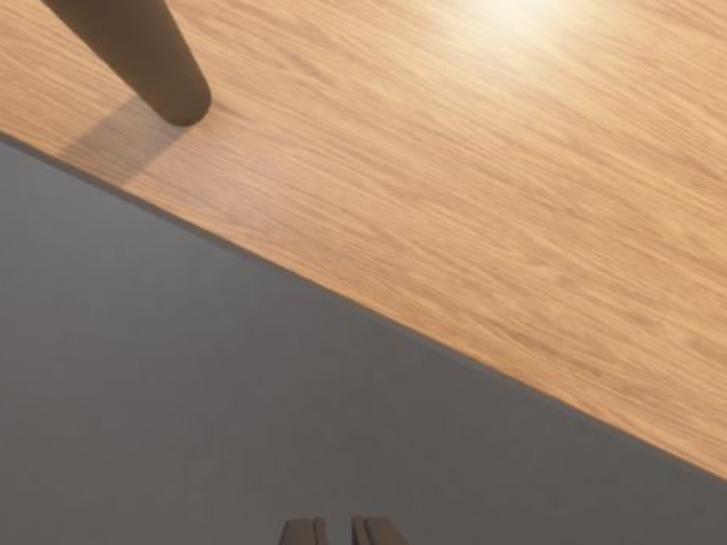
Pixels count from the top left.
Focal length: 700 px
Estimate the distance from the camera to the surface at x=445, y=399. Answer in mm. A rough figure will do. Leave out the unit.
211
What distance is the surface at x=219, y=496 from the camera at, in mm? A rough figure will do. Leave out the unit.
205
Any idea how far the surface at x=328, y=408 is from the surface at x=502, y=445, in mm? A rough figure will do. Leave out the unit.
53
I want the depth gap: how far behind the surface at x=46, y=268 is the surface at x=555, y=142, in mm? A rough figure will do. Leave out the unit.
929
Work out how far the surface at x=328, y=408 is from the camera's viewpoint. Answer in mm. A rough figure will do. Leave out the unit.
208
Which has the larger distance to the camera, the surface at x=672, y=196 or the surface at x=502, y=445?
surface at x=672, y=196
